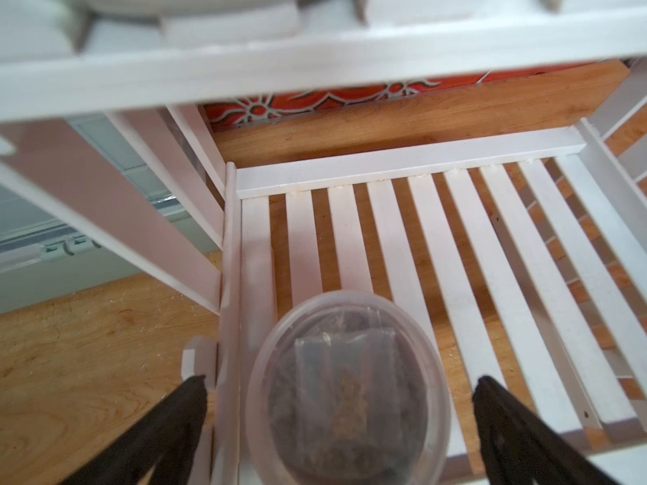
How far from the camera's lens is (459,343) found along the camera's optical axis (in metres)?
0.16

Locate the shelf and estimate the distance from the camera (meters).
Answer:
(406,157), 0.209 meters

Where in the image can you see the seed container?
(346,386)

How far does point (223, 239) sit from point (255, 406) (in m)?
0.10

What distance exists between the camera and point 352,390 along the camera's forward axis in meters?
0.10

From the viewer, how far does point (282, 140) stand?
0.41 m

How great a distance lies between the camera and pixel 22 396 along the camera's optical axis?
0.28m

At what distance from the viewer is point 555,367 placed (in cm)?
15.1

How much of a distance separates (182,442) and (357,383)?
0.06 meters

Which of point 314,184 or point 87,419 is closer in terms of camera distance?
point 314,184

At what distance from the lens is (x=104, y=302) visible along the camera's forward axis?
0.32m

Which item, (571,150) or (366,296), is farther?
(571,150)

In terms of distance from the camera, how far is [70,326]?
308mm

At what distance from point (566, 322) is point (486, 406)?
0.13 m

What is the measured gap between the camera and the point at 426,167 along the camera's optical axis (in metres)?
0.21

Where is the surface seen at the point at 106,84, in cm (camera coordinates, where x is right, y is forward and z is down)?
(-3.6, 4.6, -2.4)

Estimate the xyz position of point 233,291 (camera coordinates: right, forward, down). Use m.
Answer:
(-0.053, 0.165, 0.027)

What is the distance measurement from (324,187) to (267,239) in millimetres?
60

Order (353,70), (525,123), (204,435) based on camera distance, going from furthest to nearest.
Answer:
(525,123) → (204,435) → (353,70)
